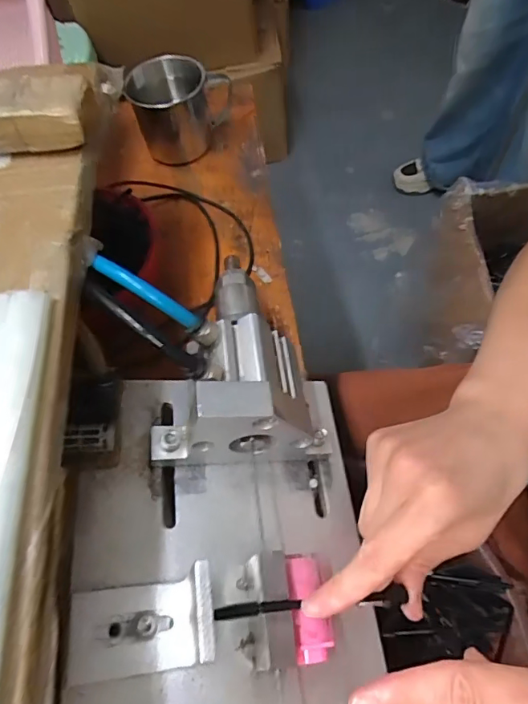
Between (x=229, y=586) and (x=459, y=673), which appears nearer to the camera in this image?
(x=459, y=673)

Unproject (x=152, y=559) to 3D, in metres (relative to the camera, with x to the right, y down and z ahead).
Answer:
(-0.058, 0.108, 0.254)

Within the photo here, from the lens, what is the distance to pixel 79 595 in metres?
0.236

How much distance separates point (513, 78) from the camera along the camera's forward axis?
1058 mm

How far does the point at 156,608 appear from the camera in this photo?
0.239 m

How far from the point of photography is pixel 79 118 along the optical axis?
26.5cm

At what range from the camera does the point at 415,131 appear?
59.32 inches

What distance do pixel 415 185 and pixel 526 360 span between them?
4.205 feet

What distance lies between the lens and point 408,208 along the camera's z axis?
1455 mm

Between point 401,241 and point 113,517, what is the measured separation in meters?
1.263

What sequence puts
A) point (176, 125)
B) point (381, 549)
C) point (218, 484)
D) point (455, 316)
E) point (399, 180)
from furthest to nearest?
point (399, 180) > point (455, 316) > point (176, 125) > point (218, 484) > point (381, 549)

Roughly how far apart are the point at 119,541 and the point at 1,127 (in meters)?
0.232

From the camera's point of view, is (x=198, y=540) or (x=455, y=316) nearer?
(x=198, y=540)

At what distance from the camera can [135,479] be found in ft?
0.904

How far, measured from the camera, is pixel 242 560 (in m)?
0.266

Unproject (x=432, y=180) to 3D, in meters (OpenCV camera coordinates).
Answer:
(0.487, -0.496, 1.404)

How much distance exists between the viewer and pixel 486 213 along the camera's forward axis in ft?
2.713

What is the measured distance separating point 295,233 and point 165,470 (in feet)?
4.108

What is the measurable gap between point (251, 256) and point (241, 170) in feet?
0.377

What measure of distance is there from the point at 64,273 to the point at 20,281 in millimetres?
20

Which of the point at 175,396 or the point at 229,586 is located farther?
the point at 175,396

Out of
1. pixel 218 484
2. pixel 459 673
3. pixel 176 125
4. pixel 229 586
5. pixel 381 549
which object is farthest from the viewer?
pixel 176 125

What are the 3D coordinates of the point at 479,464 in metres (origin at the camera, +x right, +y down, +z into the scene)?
(0.100, 0.052, 0.225)
